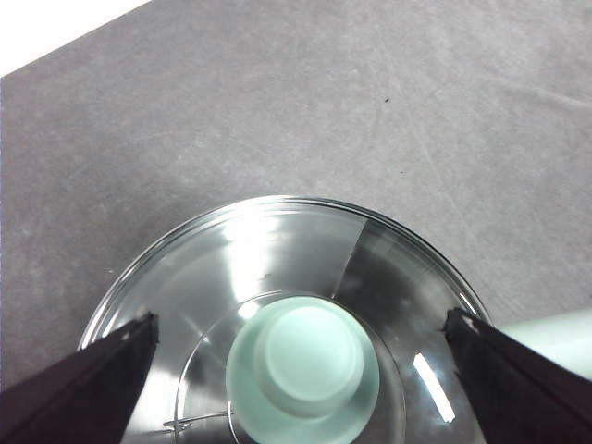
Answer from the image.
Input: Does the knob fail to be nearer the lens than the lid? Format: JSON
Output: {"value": "no"}
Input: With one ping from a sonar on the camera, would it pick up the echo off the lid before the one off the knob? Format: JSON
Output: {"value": "no"}
